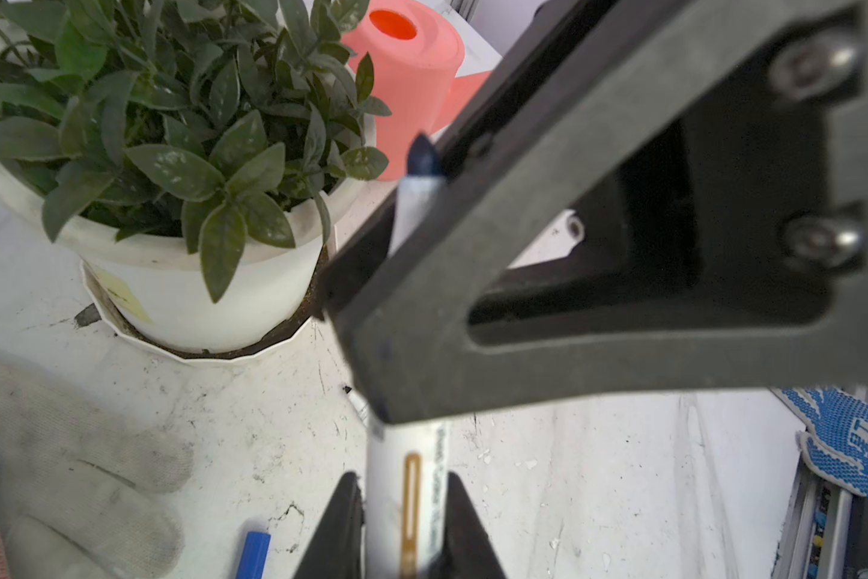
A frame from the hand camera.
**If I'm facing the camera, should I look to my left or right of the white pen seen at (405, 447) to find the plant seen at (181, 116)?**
Right

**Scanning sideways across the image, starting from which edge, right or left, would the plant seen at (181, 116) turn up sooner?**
Left

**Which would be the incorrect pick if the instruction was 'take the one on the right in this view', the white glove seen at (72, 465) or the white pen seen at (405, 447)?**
The white glove

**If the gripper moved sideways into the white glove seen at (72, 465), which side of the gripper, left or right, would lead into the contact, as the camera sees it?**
Left

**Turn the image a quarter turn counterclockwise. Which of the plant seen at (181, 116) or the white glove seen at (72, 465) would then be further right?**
The white glove

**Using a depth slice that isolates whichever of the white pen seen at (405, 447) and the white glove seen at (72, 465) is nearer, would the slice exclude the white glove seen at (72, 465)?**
Yes

